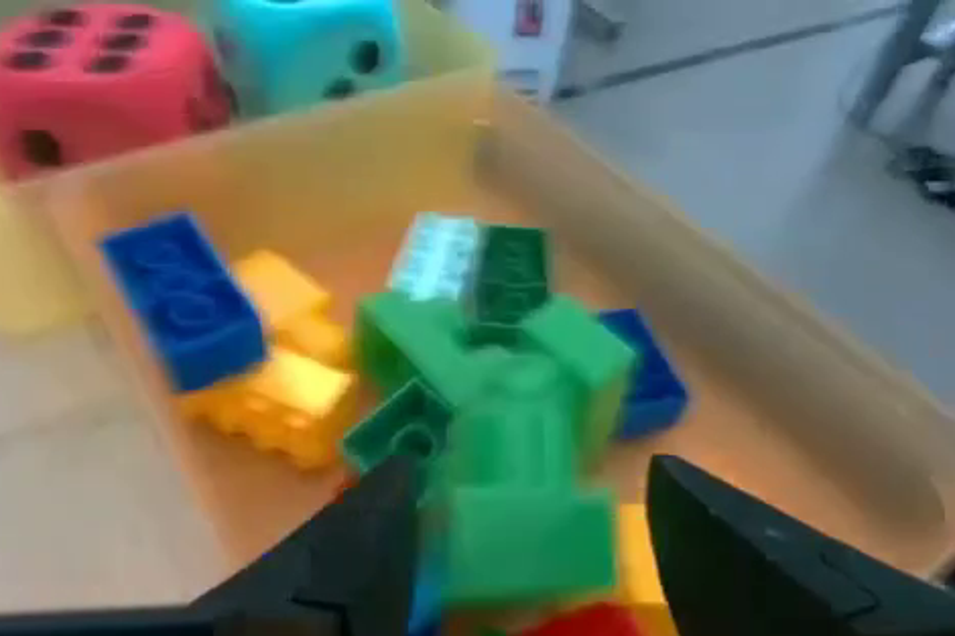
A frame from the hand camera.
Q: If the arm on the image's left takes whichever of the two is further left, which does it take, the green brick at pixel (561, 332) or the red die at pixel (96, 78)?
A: the red die
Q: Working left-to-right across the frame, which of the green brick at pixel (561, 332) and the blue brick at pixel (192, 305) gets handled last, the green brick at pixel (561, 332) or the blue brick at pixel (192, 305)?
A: the green brick
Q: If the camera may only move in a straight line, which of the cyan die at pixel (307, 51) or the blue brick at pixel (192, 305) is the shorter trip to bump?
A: the blue brick
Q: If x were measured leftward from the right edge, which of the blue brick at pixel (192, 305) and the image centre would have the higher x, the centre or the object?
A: the object
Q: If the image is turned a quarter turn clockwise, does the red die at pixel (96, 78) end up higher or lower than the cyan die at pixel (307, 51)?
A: higher
